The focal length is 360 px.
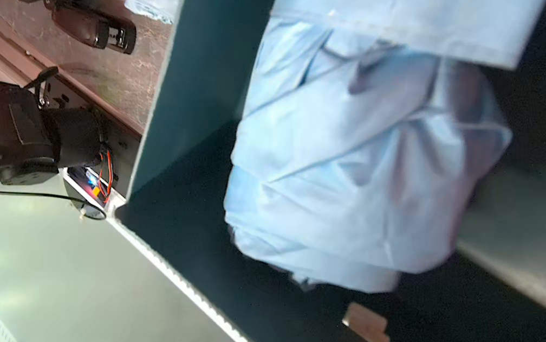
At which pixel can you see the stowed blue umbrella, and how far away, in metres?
(361, 139), 0.094 metres

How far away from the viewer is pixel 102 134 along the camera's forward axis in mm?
400

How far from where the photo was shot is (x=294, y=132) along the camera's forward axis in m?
0.102

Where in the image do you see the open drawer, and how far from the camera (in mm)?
[205,54], 128 mm

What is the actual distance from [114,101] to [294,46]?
1.186 ft

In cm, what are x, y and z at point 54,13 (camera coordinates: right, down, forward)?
(-24.4, -16.2, 38.4)

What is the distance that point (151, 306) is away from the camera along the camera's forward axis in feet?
1.388

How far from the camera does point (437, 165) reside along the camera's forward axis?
97 millimetres

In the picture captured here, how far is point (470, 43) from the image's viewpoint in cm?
8.7

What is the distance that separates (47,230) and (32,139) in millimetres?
249

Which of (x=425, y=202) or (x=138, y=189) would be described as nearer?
(x=425, y=202)

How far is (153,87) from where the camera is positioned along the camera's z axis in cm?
38.2

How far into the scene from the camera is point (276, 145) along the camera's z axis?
4.18 inches

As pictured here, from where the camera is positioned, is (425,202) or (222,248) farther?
(222,248)

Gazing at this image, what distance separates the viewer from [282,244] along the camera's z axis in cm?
11.3

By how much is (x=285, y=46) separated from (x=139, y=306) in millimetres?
415

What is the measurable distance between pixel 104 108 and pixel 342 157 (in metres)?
0.393

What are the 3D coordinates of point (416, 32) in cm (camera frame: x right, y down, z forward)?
(3.2, -2.9, 8.9)
